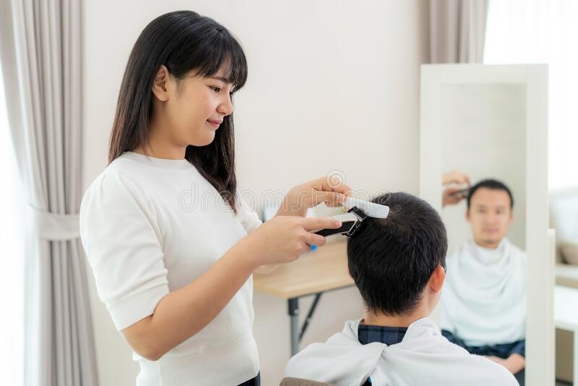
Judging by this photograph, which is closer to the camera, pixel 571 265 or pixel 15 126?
pixel 15 126

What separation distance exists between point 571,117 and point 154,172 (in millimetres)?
3233

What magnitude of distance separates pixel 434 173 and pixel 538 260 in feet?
1.75

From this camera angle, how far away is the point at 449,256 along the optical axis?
2.49 m

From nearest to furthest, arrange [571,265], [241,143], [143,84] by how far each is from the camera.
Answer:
1. [143,84]
2. [241,143]
3. [571,265]

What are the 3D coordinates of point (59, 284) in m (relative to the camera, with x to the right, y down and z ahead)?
(-0.77, 0.30, 1.93)

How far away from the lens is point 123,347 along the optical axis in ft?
7.22

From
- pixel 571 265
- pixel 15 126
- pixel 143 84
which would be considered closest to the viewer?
pixel 143 84

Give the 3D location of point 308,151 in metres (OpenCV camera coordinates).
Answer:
(0.10, -0.21, 2.87)

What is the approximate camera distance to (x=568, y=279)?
10.9 feet

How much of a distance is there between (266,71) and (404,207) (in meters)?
1.62

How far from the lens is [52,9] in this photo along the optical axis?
1812 millimetres

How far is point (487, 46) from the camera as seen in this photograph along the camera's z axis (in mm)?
3408

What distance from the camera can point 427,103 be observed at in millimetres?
2354

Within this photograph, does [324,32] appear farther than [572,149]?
No

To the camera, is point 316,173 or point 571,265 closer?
point 316,173

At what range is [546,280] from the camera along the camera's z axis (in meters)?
2.29

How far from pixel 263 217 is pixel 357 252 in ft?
4.55

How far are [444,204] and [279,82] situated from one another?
3.06 feet

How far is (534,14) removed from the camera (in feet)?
11.2

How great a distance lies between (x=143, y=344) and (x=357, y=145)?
2273 mm

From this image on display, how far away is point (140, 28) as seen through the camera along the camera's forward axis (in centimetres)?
220

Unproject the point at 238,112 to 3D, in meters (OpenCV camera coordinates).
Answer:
(-0.22, -0.36, 2.57)
